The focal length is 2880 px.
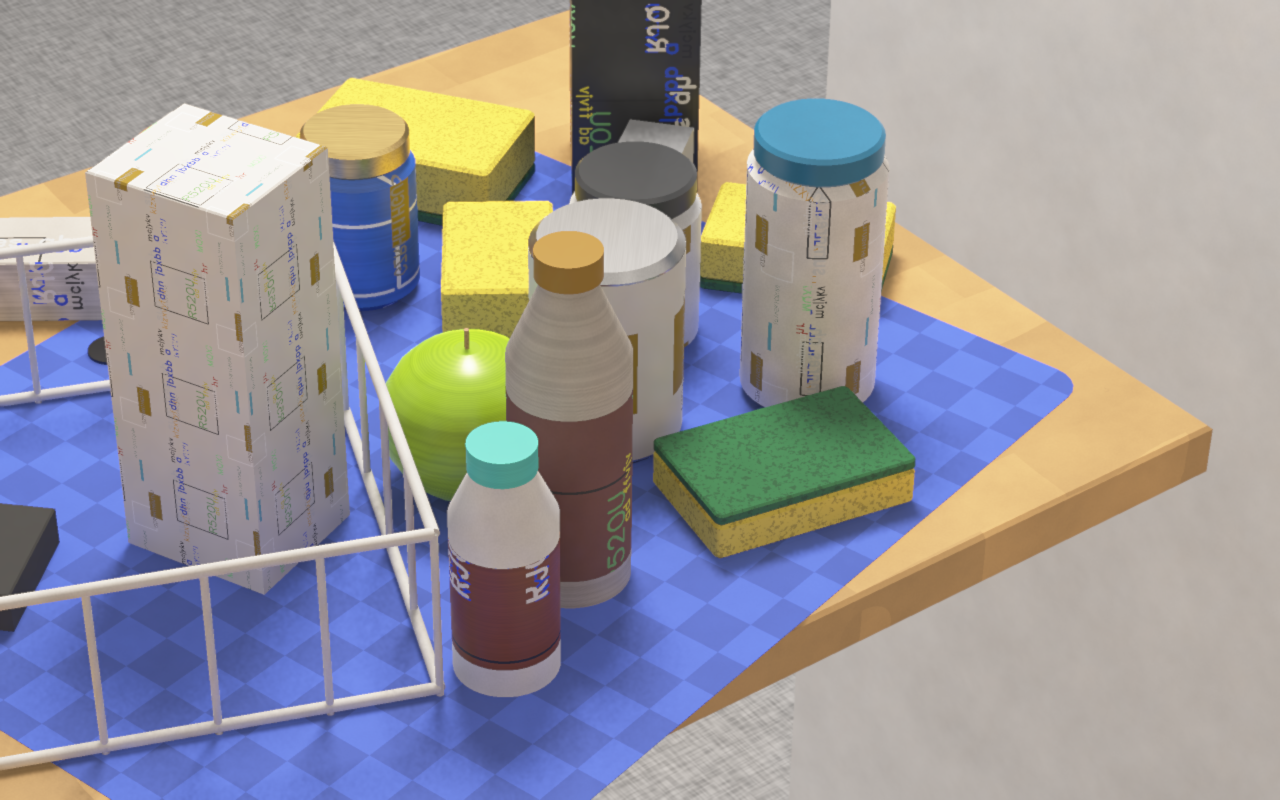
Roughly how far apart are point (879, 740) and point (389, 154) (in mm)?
897

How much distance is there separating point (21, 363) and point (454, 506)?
34.1 centimetres

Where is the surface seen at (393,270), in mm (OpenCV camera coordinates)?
(-126, -66, 1475)

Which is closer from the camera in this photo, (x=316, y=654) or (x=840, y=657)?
(x=316, y=654)

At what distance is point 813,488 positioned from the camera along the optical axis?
1324mm

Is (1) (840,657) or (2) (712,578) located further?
(1) (840,657)

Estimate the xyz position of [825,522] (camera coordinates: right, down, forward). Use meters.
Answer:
(0.086, 0.057, 1.338)

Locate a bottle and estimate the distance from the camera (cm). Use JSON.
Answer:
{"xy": [504, 566], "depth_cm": 120.1}

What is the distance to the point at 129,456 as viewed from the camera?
1.295 m

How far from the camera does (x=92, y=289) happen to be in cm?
146.8

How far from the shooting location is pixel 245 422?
1.243m

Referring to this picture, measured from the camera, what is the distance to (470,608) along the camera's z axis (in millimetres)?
1219

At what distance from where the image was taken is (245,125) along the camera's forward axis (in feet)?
4.089

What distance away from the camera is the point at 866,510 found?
1.346 m

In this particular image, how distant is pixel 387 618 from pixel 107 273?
19.7 centimetres

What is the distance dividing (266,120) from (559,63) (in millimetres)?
181

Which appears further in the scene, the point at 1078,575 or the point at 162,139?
the point at 1078,575

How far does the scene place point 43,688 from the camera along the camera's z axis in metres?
1.244
